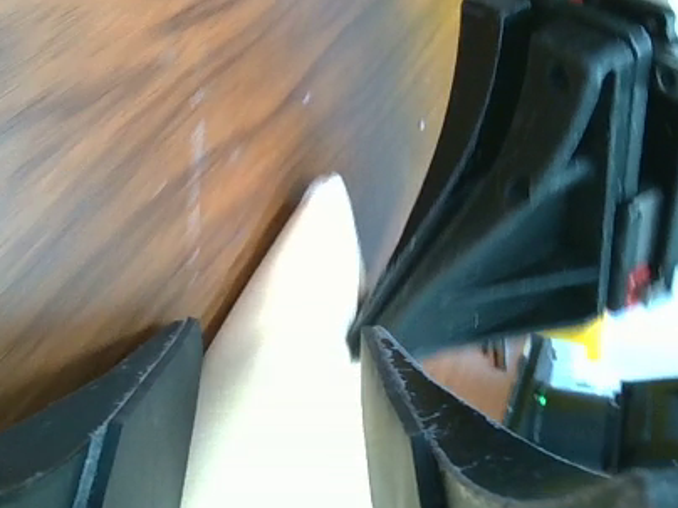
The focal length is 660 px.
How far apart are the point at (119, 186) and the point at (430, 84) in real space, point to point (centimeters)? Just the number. 19.6
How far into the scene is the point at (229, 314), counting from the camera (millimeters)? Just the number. 169
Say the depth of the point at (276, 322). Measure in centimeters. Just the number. 18.1
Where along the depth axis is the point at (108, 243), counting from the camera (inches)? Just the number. 5.1
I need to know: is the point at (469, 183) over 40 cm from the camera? No
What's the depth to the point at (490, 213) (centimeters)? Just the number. 18.8
